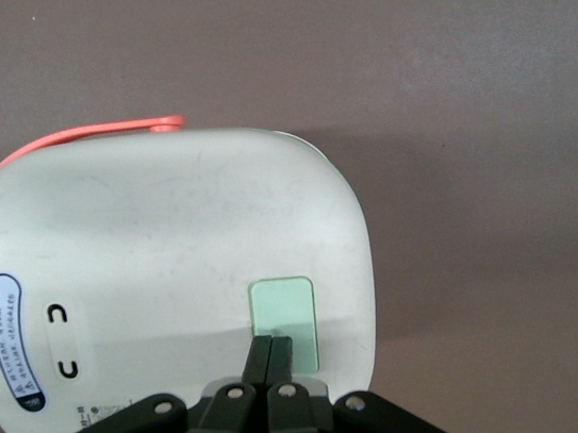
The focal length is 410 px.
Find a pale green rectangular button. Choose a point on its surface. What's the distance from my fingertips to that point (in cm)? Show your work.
Where the fingertips would meet: at (276, 349), depth ≈ 15.5 cm
Pale green rectangular button: at (285, 312), depth ≈ 16.5 cm
Ahead = object depth - fingertip depth = 16.5 - 15.5 = 1.0 cm
Right of the fingertips ≈ 0.3 cm
Down from the fingertips ≈ -1.2 cm
Straight-line distance = √(ahead² + right² + down²) = √(1.0² + 0.3² + (-1.2)²) = 1.6 cm
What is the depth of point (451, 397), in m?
0.37
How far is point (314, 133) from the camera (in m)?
0.33
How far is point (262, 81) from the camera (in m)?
0.32
